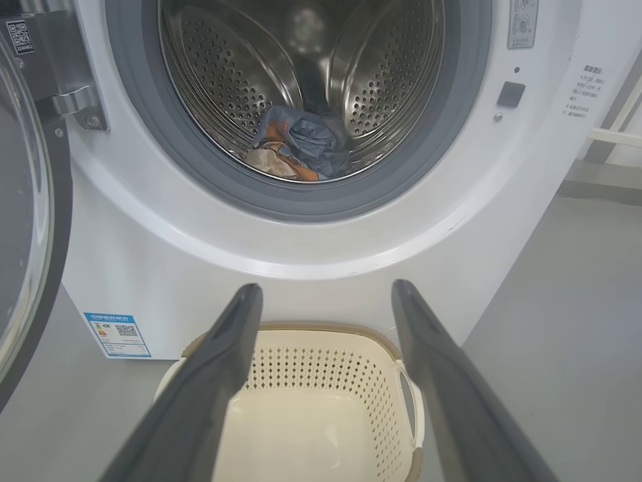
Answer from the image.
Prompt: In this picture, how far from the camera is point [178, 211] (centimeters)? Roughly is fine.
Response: approx. 34 centimeters

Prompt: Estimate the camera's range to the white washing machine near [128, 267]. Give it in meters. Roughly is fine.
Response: approx. 0.36 meters

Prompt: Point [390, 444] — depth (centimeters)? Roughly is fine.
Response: approx. 38 centimeters

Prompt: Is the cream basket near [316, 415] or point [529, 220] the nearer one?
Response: point [529, 220]

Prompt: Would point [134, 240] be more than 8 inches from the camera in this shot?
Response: yep

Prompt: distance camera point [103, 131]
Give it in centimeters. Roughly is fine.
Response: approx. 28 centimeters

